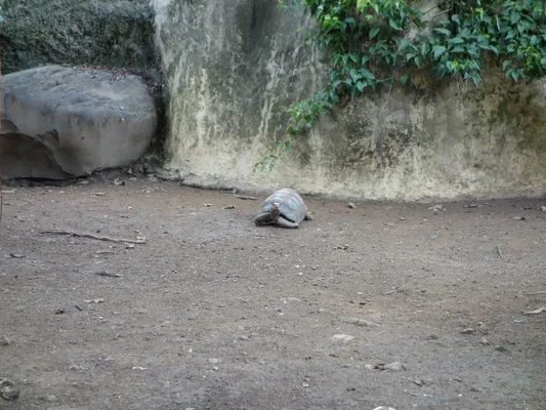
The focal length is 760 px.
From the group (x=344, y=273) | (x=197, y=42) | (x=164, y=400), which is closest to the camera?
(x=164, y=400)

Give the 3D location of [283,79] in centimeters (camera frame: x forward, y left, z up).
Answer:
(732, -10, 122)

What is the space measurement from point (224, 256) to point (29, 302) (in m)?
1.51

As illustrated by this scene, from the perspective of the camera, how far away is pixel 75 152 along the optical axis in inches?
294

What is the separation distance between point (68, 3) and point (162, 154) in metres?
1.99

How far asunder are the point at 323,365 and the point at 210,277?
5.17 feet

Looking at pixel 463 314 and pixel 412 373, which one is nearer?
pixel 412 373

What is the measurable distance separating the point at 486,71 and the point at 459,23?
524 millimetres

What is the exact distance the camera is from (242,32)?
7.50 meters

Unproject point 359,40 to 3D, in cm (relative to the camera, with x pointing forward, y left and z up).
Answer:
(697, -79, 152)

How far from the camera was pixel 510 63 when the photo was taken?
6.68 metres

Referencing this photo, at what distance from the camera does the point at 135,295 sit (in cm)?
444

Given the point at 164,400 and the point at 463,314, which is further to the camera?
the point at 463,314

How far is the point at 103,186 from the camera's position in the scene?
746cm

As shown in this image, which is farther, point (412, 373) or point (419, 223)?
point (419, 223)

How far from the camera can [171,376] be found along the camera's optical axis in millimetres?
3271

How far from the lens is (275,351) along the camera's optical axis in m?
3.60

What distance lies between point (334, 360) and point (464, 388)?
24.0 inches

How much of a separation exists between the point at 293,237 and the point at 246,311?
1.75 metres

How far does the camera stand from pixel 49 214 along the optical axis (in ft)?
20.3

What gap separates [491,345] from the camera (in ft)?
12.2

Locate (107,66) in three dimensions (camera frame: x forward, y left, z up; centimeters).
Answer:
(825, 181, 152)

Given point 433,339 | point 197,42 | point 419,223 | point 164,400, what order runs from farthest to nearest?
point 197,42, point 419,223, point 433,339, point 164,400
